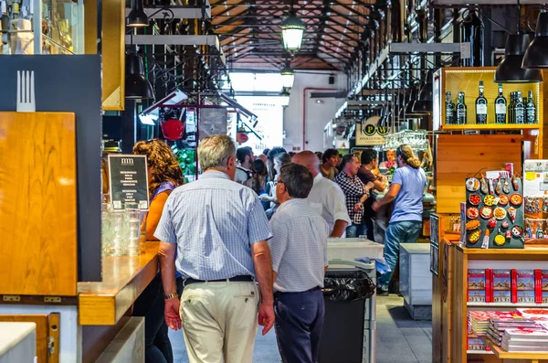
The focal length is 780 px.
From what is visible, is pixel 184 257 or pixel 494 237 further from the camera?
pixel 494 237

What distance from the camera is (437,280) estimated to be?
19.3 ft

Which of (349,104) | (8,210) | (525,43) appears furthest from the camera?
(349,104)

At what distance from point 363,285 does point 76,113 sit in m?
3.18

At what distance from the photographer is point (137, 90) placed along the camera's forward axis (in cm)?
702

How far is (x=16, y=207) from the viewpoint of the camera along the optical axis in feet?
8.49

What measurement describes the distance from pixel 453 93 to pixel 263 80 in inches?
1087

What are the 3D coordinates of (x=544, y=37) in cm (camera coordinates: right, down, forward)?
(180, -95, 520)

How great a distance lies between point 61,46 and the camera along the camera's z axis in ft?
13.3

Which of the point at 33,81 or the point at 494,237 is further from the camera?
the point at 494,237

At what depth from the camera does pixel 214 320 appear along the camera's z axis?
154 inches

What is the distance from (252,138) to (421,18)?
1992 cm

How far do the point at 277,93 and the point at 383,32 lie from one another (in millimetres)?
13021

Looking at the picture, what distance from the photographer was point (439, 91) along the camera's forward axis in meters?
5.96

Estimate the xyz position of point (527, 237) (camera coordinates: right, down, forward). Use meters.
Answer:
(1.72, 0.38, 5.31)

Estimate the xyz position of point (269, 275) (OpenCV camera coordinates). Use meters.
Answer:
(-0.02, 0.47, 3.94)

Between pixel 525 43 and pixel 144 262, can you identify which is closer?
pixel 144 262

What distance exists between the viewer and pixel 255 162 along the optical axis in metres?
11.9

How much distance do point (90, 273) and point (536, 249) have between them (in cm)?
333

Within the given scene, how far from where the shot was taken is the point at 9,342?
1.71 metres

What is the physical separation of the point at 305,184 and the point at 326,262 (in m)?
0.51

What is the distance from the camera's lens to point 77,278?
8.57 feet

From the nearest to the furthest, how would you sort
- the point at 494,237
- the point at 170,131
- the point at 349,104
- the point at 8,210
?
1. the point at 8,210
2. the point at 494,237
3. the point at 170,131
4. the point at 349,104
